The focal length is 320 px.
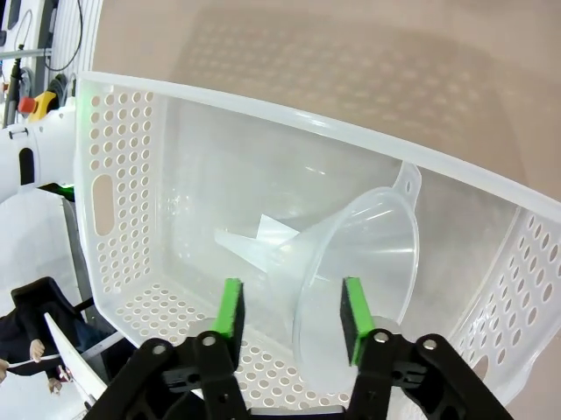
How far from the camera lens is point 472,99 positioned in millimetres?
134

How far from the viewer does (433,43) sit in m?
0.135

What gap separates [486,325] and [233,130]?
0.658 ft

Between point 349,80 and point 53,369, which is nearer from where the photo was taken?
point 349,80

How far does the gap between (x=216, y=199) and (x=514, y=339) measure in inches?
8.42

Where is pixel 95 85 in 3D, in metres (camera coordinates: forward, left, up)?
(0.179, 0.129, 0.089)

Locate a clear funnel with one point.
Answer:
(355, 255)

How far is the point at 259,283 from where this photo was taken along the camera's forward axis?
9.63 inches

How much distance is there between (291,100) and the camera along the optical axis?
0.185 m

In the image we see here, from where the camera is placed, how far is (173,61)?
22.1cm

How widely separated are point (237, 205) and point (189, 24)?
145mm

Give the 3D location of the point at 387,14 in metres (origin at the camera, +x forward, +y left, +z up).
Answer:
(0.141, -0.056, 0.108)

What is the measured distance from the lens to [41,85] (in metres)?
0.594

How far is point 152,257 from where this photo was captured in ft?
0.971

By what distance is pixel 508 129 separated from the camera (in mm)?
129

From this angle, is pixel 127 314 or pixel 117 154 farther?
pixel 127 314

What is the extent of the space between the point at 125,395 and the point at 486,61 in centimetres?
20.3
